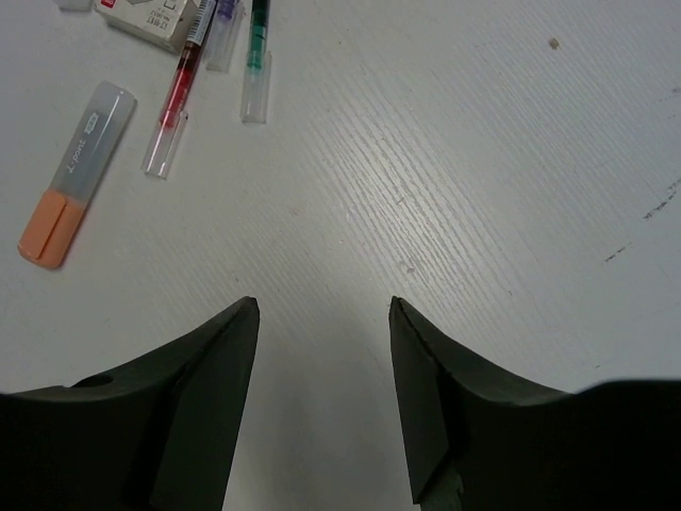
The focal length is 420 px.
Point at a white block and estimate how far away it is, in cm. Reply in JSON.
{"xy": [145, 20], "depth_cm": 24.6}
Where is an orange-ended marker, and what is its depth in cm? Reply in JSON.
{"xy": [75, 176], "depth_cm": 24.6}
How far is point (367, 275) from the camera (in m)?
0.242
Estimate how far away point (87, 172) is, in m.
0.248
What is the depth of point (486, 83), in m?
0.243
